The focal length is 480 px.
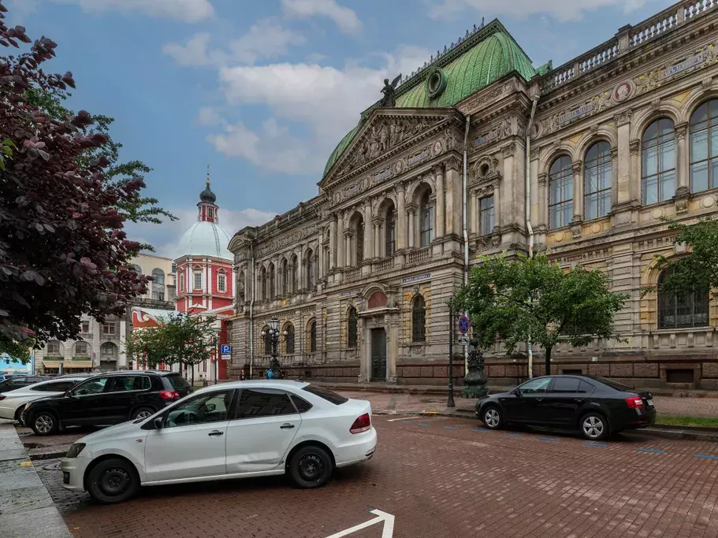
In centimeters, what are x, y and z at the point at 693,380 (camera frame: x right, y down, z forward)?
(1297, 433, 1811)

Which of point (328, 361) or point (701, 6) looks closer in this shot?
point (701, 6)

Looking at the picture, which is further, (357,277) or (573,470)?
(357,277)

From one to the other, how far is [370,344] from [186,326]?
42.2 feet

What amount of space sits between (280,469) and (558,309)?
1086cm

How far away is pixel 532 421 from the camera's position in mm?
11558

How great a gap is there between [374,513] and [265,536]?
4.47ft

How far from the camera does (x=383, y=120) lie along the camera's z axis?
31.4 meters

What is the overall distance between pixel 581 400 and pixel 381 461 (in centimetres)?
514

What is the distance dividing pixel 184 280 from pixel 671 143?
5854 centimetres

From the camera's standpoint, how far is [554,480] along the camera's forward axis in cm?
729

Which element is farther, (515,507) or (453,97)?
(453,97)

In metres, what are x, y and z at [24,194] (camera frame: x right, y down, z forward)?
(-3.92, -0.88, 5.70)

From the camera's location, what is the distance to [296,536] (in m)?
5.37

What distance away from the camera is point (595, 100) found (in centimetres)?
2295

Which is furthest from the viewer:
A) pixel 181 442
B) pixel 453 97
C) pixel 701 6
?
pixel 453 97

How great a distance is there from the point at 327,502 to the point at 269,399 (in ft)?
5.85

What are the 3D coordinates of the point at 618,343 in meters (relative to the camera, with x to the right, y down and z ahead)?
(11.36, 3.24, 20.58)

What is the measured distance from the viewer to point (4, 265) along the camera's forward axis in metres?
4.89

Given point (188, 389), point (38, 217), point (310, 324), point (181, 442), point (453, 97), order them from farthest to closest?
point (310, 324) → point (453, 97) → point (188, 389) → point (181, 442) → point (38, 217)

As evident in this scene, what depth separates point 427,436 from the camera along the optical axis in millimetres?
11404

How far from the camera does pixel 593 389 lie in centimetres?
1079

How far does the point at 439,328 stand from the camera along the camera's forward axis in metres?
26.3
